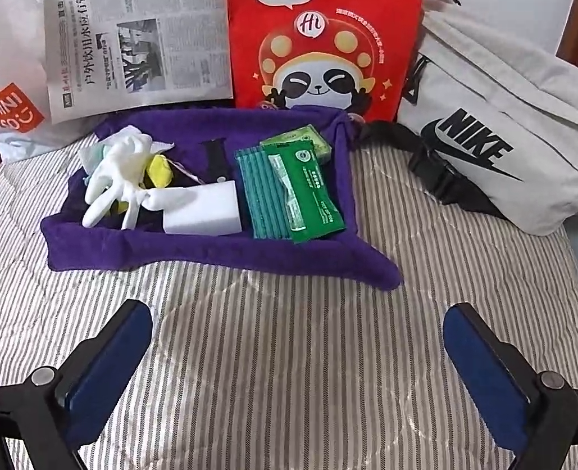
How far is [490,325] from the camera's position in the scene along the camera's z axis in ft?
1.004

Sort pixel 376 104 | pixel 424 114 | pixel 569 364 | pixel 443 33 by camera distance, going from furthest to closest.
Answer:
pixel 376 104
pixel 424 114
pixel 443 33
pixel 569 364

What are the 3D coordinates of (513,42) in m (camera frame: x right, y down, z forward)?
(0.256, -0.213, 0.286)

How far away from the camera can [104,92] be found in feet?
1.323

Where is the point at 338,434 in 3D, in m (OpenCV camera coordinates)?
(0.040, 0.170, 0.255)

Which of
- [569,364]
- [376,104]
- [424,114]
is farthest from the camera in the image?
[376,104]

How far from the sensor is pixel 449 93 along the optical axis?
35.8 centimetres

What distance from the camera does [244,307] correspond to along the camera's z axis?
1.069 ft

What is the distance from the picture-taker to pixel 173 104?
1.475 feet

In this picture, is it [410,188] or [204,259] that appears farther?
[410,188]

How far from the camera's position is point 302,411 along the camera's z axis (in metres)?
0.268

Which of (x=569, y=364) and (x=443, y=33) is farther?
(x=443, y=33)

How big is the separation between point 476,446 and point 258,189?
0.341 meters

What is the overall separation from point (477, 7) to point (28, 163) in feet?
2.504

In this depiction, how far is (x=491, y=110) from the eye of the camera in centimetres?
33.1

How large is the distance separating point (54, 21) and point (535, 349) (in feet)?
2.361

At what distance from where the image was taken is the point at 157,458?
0.238 meters

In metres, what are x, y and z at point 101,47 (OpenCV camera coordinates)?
(-0.259, -0.248, 0.370)

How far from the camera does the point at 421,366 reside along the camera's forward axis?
0.942 ft

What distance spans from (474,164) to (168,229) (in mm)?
357

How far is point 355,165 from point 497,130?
7.37 inches

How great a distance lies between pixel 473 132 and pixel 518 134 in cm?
5.6

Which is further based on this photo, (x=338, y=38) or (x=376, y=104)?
(x=376, y=104)
